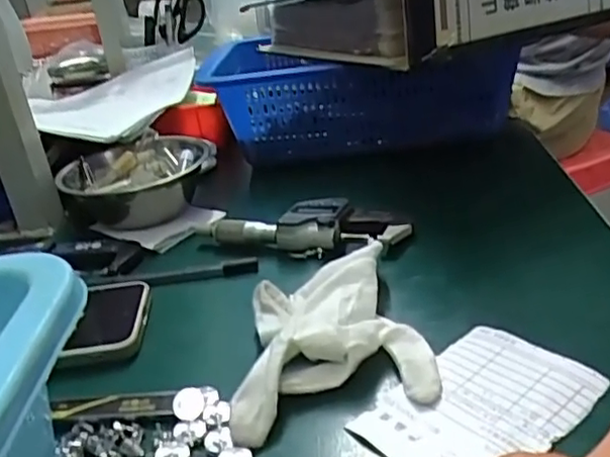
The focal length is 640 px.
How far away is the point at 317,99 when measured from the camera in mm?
595

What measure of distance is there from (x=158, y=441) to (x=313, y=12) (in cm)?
47.2

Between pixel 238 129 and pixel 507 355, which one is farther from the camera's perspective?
pixel 238 129

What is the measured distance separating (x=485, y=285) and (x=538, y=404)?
0.392ft

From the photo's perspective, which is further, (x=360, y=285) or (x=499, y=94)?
(x=499, y=94)

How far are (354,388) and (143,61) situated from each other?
0.604 m

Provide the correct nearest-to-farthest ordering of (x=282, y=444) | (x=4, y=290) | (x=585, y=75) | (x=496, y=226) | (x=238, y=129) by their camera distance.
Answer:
(x=4, y=290)
(x=282, y=444)
(x=496, y=226)
(x=238, y=129)
(x=585, y=75)

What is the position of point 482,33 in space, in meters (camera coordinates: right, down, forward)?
(0.137, -0.151, 0.494)

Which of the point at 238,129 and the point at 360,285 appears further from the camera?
the point at 238,129

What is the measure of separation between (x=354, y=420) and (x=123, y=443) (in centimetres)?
11.2

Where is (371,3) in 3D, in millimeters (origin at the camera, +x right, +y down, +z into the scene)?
(55, -187, 532)

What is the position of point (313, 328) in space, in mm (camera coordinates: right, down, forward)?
(4, 51, 327)

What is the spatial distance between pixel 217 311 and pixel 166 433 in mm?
116

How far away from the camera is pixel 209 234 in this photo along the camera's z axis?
1.619 ft

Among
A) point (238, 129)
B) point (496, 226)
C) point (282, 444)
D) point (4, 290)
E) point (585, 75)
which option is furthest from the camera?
point (585, 75)

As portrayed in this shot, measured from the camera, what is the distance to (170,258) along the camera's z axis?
49.2cm

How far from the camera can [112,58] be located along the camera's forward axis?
0.813 meters

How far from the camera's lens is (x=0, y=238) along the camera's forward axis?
572 millimetres

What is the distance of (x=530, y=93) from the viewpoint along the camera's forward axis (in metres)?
1.352

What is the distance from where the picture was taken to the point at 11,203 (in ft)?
1.847

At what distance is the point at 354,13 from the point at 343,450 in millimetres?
401

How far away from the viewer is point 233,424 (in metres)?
0.300

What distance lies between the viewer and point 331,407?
1.030 feet
